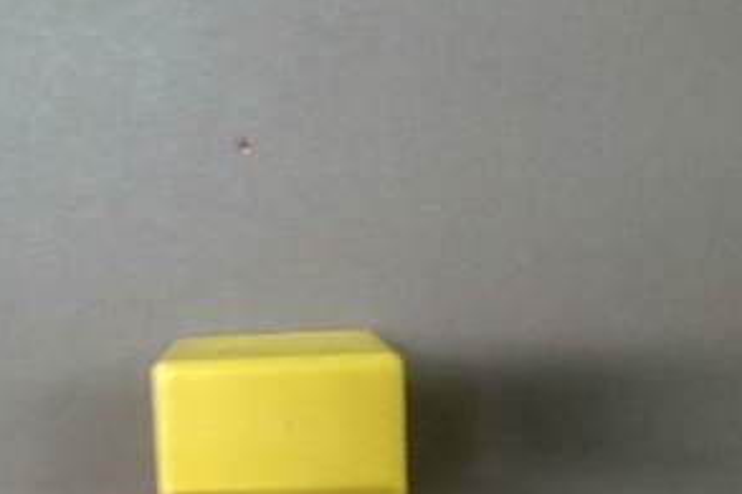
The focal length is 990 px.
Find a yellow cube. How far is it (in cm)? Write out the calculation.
Pixel: (267, 416)
Endpoints: (158, 461), (406, 461)
Span in the image = 406 - 158 = 248 px
True span ≈ 4.9 cm
Distance from the camera = focal length × true span / span in the image = 990 × 4.9 / 248 = 19.6 cm
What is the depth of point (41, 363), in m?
0.24
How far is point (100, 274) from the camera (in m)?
0.24
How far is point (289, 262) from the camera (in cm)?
23.6
